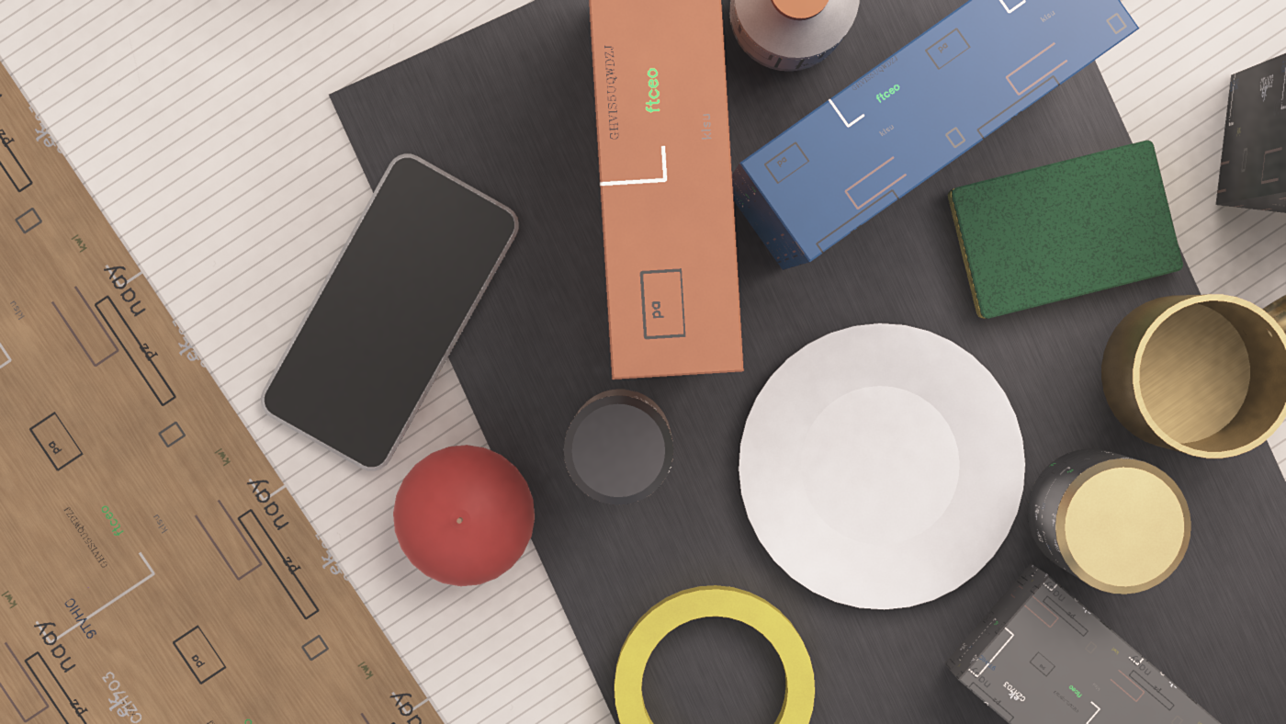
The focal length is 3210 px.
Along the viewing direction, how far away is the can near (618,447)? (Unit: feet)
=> 5.1 feet
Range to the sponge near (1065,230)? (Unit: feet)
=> 5.4 feet
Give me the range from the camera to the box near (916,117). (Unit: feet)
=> 4.6 feet
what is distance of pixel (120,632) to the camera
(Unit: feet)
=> 8.3 feet
